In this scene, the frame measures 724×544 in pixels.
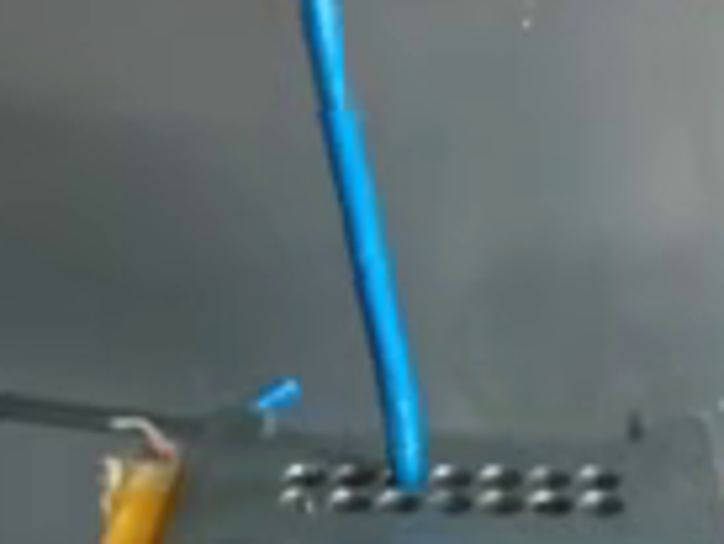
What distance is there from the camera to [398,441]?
127 millimetres

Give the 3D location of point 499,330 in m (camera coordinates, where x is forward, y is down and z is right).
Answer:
(0.224, 0.008, 0.019)

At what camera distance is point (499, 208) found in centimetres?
22.1

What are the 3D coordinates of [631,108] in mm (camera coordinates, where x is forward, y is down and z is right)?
(214, -22, 36)

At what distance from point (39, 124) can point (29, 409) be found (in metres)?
0.044

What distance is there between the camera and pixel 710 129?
0.691 ft

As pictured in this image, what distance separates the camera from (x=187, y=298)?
238 mm

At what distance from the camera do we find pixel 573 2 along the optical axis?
21.4cm

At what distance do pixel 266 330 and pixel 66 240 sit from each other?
3.4 centimetres

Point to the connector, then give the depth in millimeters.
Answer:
[441,541], 115 millimeters

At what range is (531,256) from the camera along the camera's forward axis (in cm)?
22.1

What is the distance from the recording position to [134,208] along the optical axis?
0.239m

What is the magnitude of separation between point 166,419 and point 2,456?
0.029 m

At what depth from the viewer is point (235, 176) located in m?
0.233

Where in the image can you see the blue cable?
(351, 113)

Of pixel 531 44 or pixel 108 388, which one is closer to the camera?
pixel 531 44
